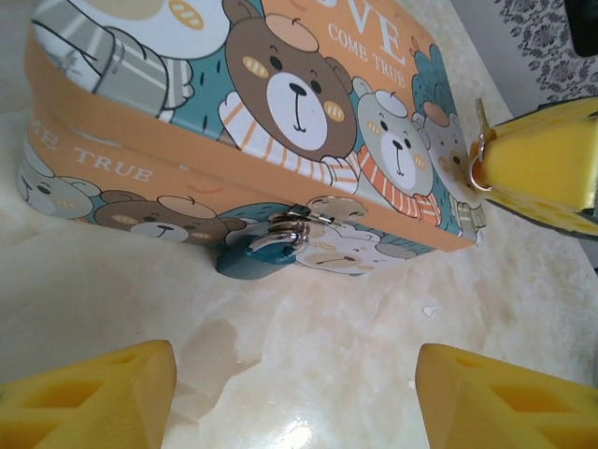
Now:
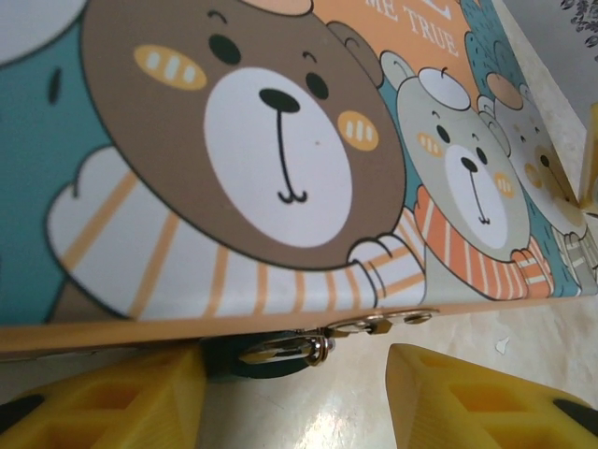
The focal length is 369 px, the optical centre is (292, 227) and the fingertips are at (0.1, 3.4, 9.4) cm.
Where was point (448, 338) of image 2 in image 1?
[382, 291]
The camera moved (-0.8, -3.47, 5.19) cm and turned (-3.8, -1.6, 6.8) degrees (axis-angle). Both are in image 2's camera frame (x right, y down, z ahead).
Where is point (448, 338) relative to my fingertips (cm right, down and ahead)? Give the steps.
Match in image 1: (382, 291)
Lens distortion: small
Corrected for the turn = (382, 291) rotated by (3.8, 1.6, -6.8) degrees = (398, 255)
Disparity in y = 255 − 338 = -83 px
Pixels from centre = 255 − 227 = 28 px
Depth = (focal length × move down − pixels from centre × move ahead) / disparity = (369 × (-3.47) − 28 × 5.19) / (-83) = (-1280.43 − 145.32) / (-83) = -1425.75 / (-83) = 17.2 cm
Right of the camera = (x − centre x) × depth / focal length = (448 − 292) × 17.2 / 369 = 7.3 cm
Down from the camera = (y − centre y) × depth / focal length = (338 − 227) × 17.2 / 369 = 5.2 cm
Offset = (right, down, depth) − fingertips = (7.3, 5.2, 17.2) − (0.1, 3.4, 9.4) = (7.2, 1.8, 7.8) cm
If I closed now, would that point be between the fingertips? no
